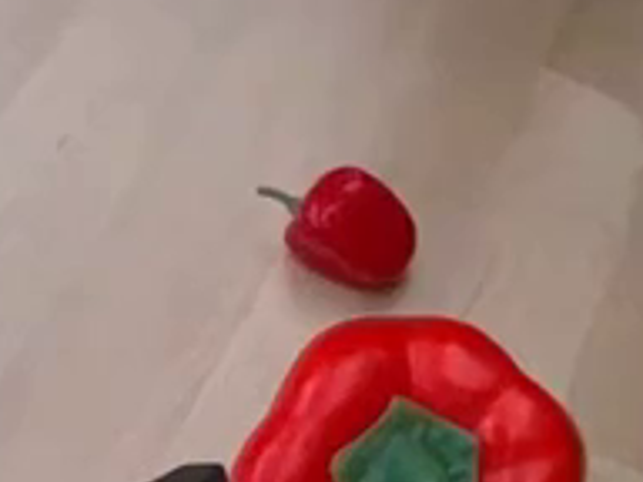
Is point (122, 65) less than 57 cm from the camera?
yes

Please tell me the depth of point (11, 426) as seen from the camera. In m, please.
approx. 0.288 m

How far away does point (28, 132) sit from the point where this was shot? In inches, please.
approx. 13.3 in

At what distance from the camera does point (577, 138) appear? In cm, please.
approx. 36.1 cm

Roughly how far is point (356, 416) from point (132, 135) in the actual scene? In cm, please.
approx. 15.3 cm

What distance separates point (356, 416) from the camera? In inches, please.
approx. 8.6 in

